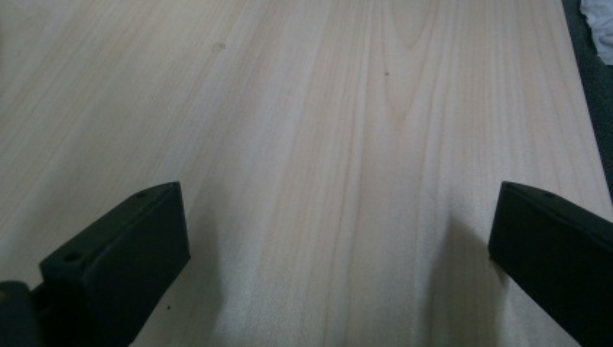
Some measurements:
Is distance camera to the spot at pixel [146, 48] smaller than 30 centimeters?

Yes.

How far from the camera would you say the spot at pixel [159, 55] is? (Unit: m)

~0.134 meters.

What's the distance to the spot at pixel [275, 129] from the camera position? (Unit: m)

~0.117 meters.

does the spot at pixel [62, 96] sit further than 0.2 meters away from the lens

No.

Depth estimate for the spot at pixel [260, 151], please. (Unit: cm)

~11.3 centimeters.

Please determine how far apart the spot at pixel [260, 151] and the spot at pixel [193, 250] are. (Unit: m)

~0.040 meters.

